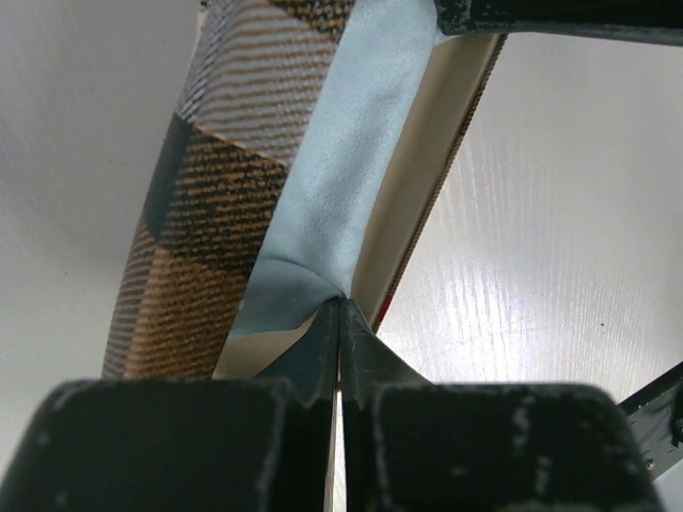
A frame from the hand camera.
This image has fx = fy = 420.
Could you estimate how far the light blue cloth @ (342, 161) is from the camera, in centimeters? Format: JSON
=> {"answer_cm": 13.1}
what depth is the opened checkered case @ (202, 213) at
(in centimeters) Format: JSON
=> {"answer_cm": 7.5}
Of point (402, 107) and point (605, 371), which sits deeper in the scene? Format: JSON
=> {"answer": "point (605, 371)"}
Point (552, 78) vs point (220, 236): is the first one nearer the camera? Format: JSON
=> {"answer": false}
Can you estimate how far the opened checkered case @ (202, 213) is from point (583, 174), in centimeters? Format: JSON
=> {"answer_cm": 18.3}
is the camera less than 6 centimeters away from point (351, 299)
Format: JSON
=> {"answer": false}
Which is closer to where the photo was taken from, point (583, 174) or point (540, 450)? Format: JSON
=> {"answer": "point (540, 450)"}
